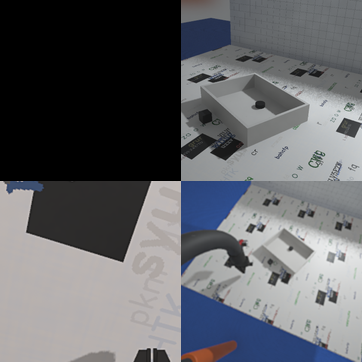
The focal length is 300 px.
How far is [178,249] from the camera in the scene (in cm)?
13.3

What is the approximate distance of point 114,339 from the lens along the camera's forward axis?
0.525 feet

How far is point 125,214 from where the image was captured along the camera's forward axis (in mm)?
130

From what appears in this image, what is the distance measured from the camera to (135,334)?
0.157m

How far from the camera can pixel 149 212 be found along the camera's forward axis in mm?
128

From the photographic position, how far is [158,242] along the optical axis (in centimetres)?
13.3

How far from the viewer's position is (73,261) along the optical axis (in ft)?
0.470

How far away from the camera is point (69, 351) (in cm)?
16.7
